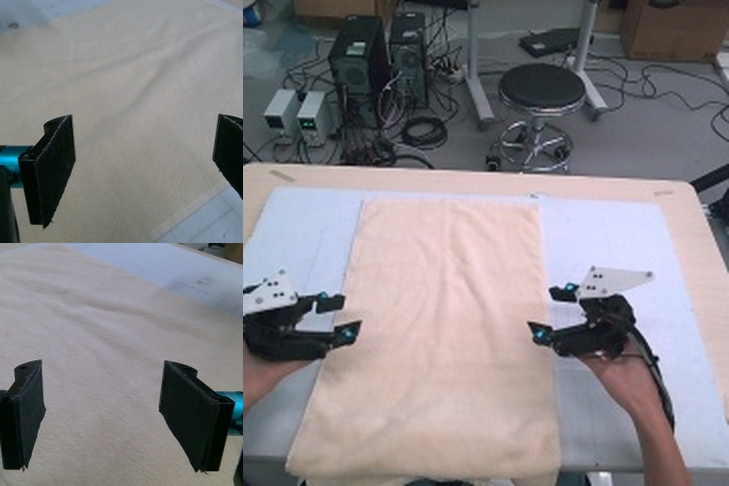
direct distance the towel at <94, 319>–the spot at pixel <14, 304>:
0.101 m
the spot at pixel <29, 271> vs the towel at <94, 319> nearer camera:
The towel at <94, 319>
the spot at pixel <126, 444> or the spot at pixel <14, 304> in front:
The spot at pixel <126, 444>
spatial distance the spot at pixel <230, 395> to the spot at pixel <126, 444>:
0.107 m
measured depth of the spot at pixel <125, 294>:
0.342 m
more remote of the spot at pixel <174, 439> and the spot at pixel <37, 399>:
The spot at pixel <174, 439>
